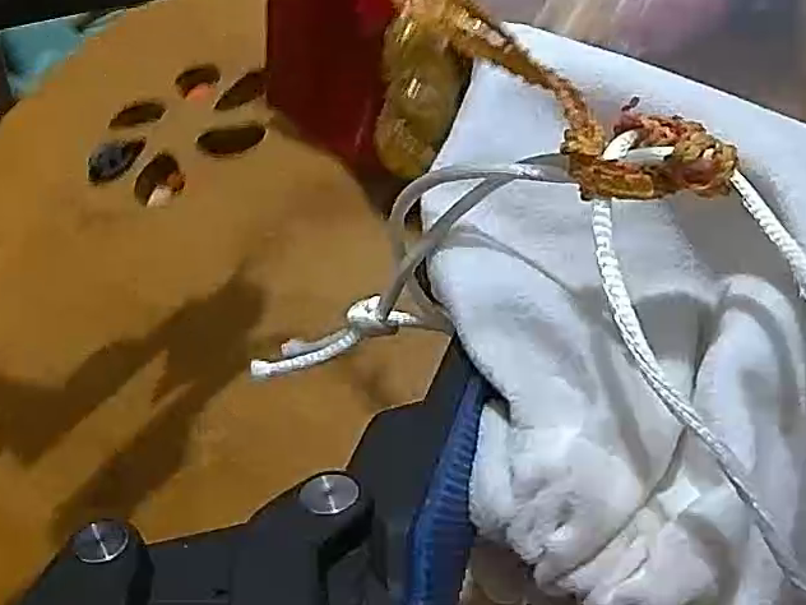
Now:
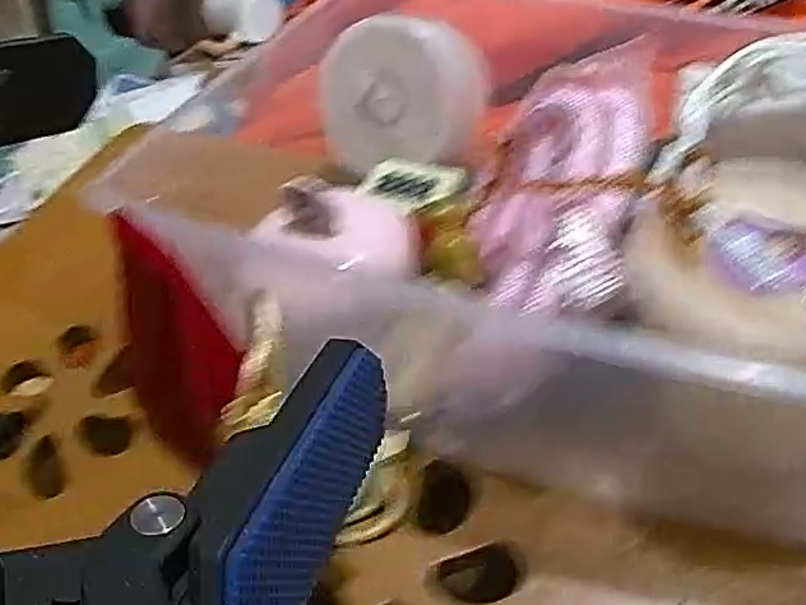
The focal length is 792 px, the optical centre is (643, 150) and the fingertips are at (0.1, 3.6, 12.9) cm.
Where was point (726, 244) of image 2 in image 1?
out of view
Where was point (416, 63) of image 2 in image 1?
out of view
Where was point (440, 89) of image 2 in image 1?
out of view
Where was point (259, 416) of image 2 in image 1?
[432, 34]
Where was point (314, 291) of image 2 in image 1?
out of view
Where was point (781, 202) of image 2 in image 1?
out of view
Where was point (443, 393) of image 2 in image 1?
[607, 37]
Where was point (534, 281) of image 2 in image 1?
out of view
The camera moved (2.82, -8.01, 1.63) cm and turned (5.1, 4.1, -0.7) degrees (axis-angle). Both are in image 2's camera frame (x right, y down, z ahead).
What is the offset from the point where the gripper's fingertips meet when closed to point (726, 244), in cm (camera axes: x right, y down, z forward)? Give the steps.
Same point in image 1: out of view, so can't triangulate
Estimated depth ≈ 19.4 cm
Right of the camera = (x − centre x) × depth ÷ focal length = (726 − 643) × 19.4 ÷ 792 = 2.0 cm
Down from the camera = (y − centre y) × depth ÷ focal length = (244 − 150) × 19.4 ÷ 792 = 2.3 cm
From the fingertips = (right, down, depth) − fingertips = (2.0, 2.3, 19.4) − (0.1, 3.6, 12.9) = (1.9, -1.3, 6.5) cm
Is that point where the fingertips would close? no
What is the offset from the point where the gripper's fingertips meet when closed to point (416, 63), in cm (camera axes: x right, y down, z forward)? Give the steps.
Same point in image 1: out of view, so can't triangulate
Estimated depth ≈ 28.8 cm
Right of the camera ≈ -8.5 cm
Down from the camera ≈ -3.3 cm
From the fingertips = (right, down, depth) − fingertips = (-8.5, -3.3, 28.8) − (0.1, 3.6, 12.9) = (-8.6, -6.9, 15.9) cm
Is that point where the fingertips would close? no
